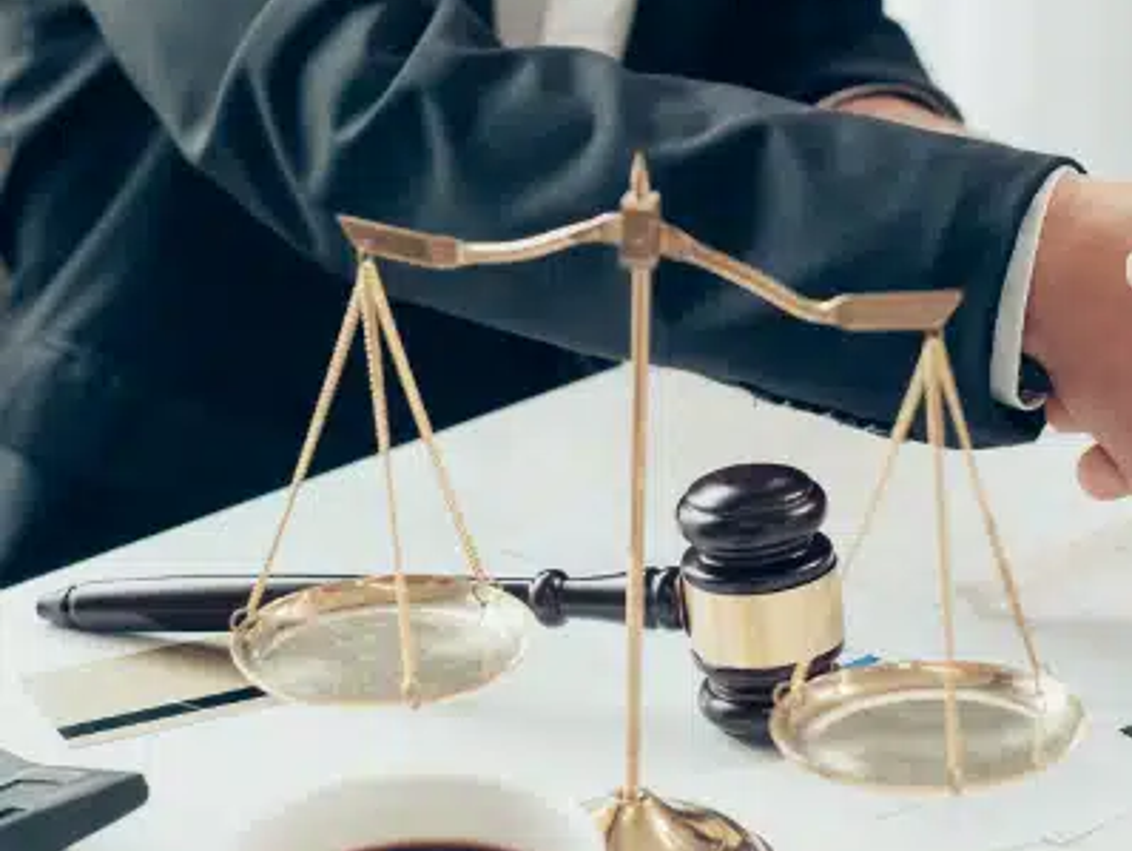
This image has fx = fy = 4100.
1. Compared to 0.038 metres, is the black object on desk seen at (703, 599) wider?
Yes
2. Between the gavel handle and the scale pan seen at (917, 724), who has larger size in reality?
The gavel handle
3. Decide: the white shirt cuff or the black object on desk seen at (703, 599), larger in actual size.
The black object on desk
